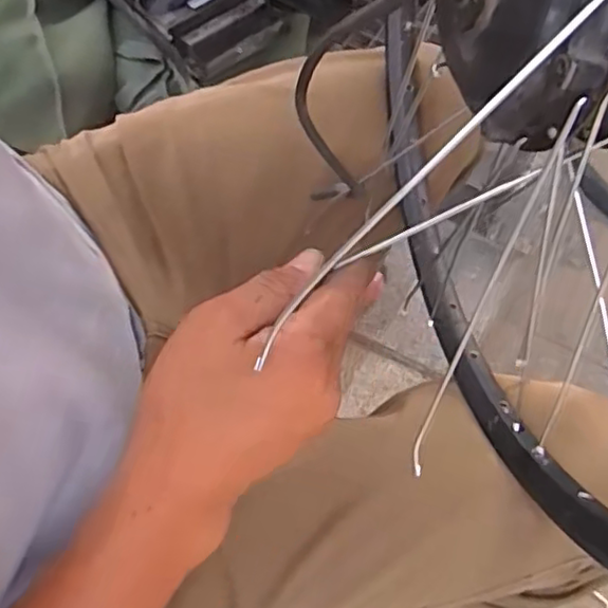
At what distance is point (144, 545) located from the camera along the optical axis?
13.05 inches

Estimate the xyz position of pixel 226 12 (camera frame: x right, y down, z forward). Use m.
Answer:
(-0.097, -0.388, 0.939)

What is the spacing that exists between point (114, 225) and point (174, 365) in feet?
0.669

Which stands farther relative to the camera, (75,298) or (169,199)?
(169,199)

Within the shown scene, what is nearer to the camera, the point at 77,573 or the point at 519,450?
the point at 77,573

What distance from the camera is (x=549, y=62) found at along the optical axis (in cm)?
24.4

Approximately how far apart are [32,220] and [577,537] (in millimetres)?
317

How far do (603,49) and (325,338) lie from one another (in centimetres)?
17.7

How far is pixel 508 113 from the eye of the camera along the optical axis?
28.2cm

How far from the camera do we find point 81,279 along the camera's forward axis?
1.257ft

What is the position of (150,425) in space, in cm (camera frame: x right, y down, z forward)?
(-6.9, 5.6, 33.2)

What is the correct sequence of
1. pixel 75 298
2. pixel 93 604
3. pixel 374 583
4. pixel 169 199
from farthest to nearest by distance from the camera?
1. pixel 169 199
2. pixel 374 583
3. pixel 75 298
4. pixel 93 604

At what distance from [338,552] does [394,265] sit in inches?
24.54

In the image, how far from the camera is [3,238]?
31.9cm

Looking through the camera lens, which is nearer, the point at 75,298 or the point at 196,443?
the point at 196,443

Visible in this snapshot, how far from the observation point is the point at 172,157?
1.747 ft

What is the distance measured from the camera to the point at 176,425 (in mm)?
330

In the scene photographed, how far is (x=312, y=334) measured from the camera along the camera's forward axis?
13.16 inches

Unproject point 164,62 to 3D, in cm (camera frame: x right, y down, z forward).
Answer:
(-19.4, -34.7, 103.0)

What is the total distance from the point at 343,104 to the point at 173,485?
1.173 ft

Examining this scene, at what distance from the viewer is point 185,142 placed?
0.536m

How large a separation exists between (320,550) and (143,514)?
13.1 cm

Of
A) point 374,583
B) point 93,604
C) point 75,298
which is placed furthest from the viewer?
point 374,583
